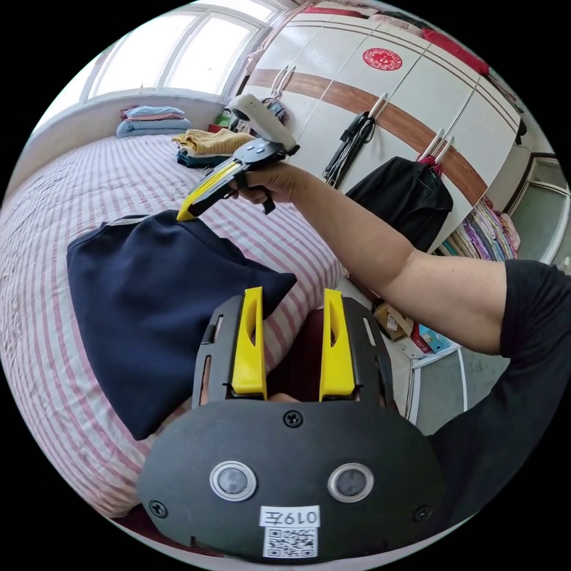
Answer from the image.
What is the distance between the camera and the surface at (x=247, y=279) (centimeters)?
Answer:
24.7 centimeters
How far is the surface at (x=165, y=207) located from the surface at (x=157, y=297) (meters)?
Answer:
0.300 meters
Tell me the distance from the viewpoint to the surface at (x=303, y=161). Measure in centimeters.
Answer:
130.0 centimeters
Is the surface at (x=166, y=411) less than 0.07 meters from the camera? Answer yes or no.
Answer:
no
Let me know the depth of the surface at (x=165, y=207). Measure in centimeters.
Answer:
33.4 centimeters
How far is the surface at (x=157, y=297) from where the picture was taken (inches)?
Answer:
7.3 inches
